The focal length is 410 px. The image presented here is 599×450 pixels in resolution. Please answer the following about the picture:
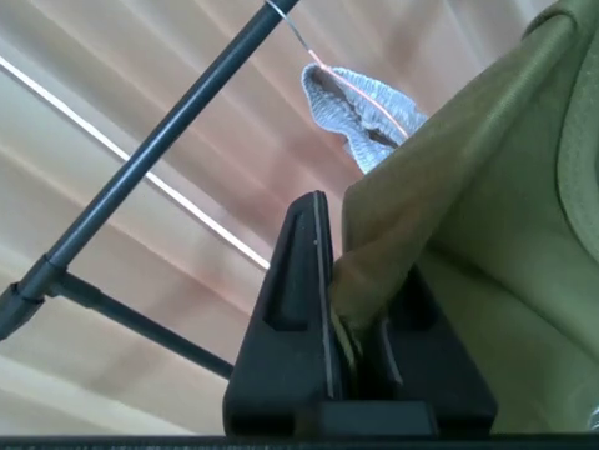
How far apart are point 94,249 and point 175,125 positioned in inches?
15.53

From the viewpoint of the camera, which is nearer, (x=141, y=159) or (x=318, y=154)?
(x=141, y=159)

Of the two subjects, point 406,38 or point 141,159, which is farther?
point 406,38

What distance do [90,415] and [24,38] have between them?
0.630 meters

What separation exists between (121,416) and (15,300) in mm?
514

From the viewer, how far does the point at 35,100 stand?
530 mm

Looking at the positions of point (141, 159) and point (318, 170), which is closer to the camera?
point (141, 159)

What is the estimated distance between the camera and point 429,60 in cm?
76.0

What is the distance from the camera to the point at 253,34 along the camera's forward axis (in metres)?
0.329

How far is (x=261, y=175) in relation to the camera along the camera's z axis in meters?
0.701

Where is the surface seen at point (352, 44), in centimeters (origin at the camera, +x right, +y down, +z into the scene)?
(9.0, -30.8, 68.8)

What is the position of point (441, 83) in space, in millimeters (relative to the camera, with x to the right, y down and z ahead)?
(276, -278, 788)

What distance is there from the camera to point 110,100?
0.580 meters

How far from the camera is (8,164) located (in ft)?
1.777

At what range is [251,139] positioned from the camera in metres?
0.670

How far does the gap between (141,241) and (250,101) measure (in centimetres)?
28.4

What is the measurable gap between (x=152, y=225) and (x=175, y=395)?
0.374m

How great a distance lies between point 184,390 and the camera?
2.649 feet

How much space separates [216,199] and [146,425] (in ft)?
1.599

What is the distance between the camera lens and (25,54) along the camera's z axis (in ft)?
1.705

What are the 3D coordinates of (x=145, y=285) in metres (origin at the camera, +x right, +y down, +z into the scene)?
(-0.259, 0.101, 0.680)
